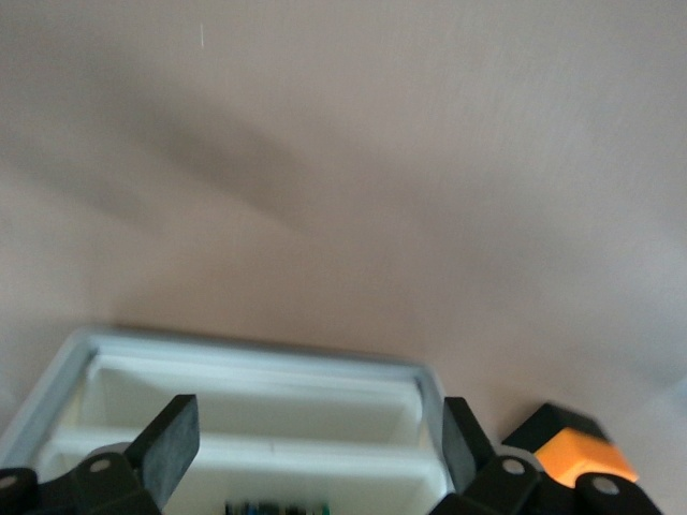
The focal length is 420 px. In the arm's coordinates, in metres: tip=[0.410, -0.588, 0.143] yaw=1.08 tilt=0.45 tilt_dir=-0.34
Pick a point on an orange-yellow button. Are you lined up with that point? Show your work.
Orange-yellow button: at (573, 453)
Going straight down, the gripper lands at: (314, 242)
Error right in the picture ≈ 0.216 m
Error up in the picture ≈ -0.195 m
Picture right, in the arm's axes = (cos(yaw), sin(yaw)) = (cos(1.08), sin(1.08)) = (0.471, 0.882)
Picture up, in the arm's axes = (-sin(yaw), cos(yaw)) = (-0.882, 0.471)
Move = error right × picture right + error up × picture up = 0.216 × (0.471, 0.882) + (-0.195) × (-0.882, 0.471) = (0.274, 0.099) m
Goal = tip + move = (0.410, -0.588) + (0.274, 0.099) = (0.684, -0.489) m
Length of the move = √(0.274² + 0.099²) = 0.291 m
Lined up (within 0.02 m)? 0.291 ≥ 0.02, so no
